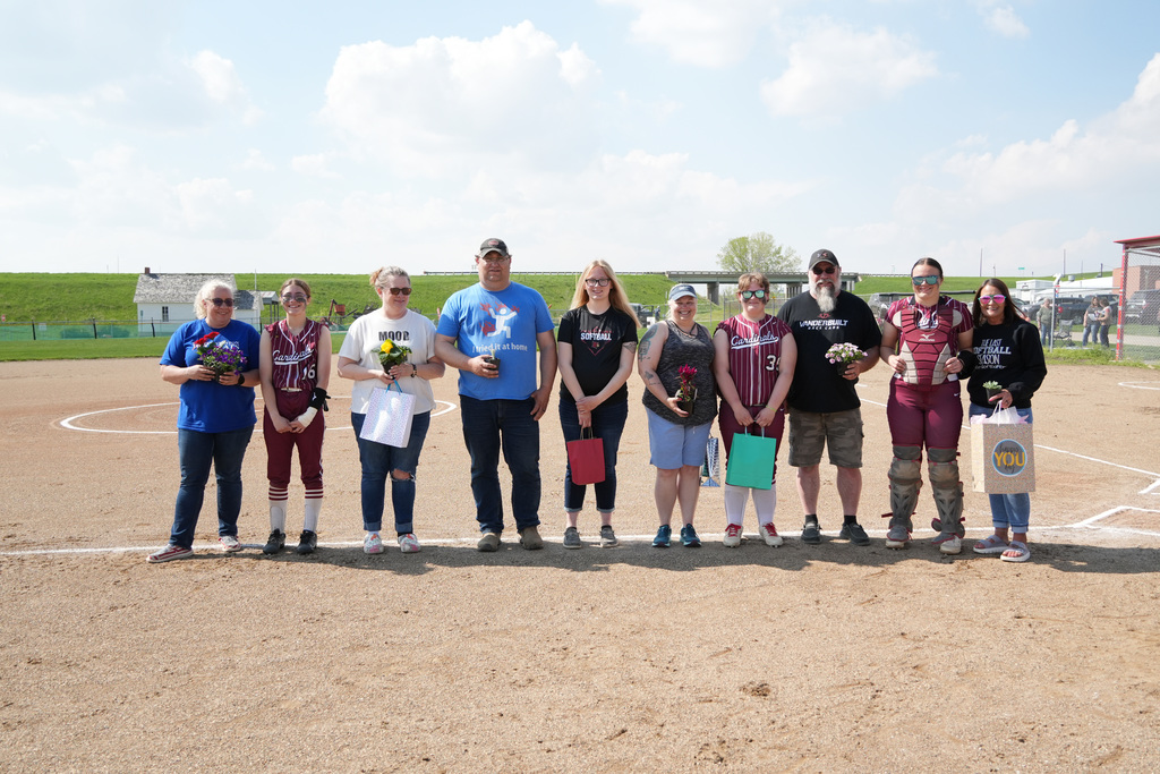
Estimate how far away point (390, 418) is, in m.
5.685
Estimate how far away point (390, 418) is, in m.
5.685
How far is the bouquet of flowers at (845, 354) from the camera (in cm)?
595.0
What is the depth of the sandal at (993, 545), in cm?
593.0
